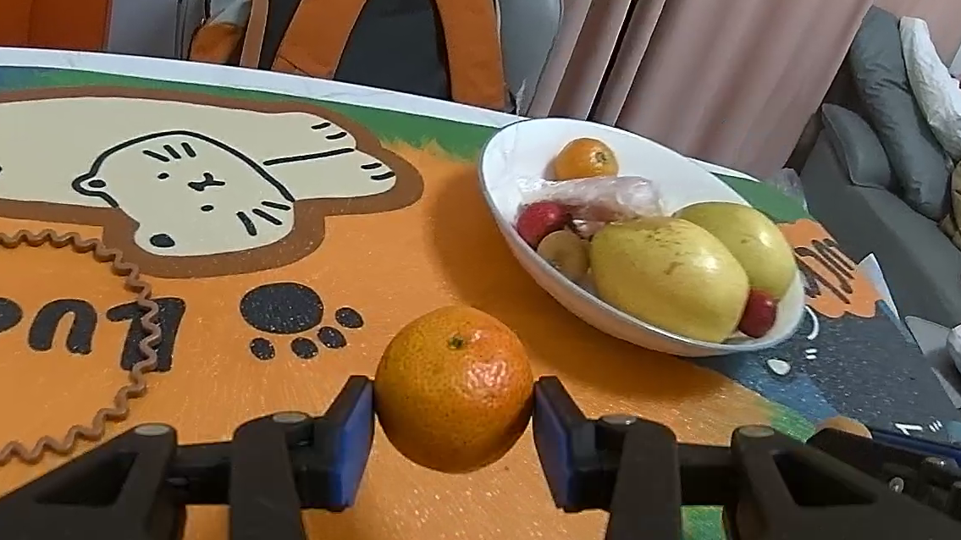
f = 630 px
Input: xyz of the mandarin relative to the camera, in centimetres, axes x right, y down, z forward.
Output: 0.0, 3.1, 13.3
